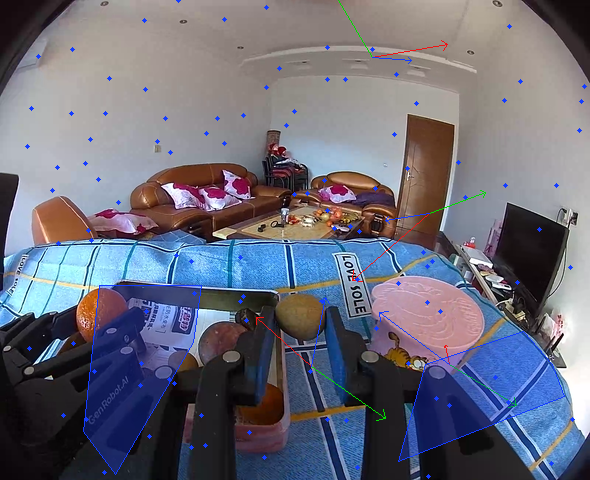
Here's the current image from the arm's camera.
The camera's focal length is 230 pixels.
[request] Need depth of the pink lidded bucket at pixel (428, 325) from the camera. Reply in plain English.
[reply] Somewhere near 0.14 m.
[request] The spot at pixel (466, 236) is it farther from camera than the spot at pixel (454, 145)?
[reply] Nope
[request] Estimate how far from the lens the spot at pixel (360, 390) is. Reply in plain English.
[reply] I'd say 0.06 m.
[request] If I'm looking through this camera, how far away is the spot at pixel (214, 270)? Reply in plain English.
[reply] Around 0.28 m.
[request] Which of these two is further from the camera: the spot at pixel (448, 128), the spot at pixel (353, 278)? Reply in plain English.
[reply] The spot at pixel (448, 128) is deeper.
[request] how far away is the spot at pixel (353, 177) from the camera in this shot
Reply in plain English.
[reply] About 3.56 m from the camera.
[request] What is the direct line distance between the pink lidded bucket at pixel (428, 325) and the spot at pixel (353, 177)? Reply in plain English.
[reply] roughly 3.76 m
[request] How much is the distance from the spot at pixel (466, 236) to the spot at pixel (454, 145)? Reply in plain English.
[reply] Best guess: 1.81 m.
